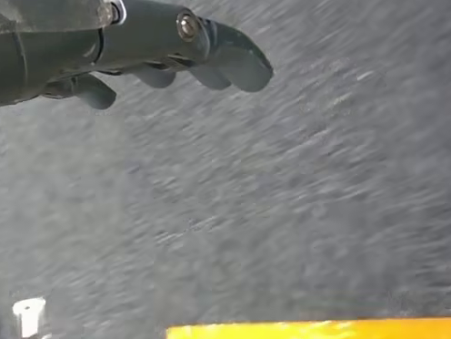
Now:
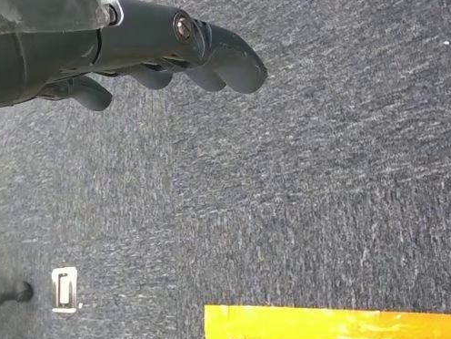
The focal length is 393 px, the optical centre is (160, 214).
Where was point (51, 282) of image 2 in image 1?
[14, 315]
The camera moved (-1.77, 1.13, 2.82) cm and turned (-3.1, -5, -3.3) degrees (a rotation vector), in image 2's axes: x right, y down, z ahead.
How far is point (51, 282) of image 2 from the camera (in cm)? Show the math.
Match in image 1: (14, 315)
Lens distortion: small
Corrected for the turn = (14, 315) rotated by (3.1, 5, 3.3) degrees = (49, 283)
Disparity in x = 49 - 51 = -2 px, too small to triangulate
Depth ≈ 136.4 cm
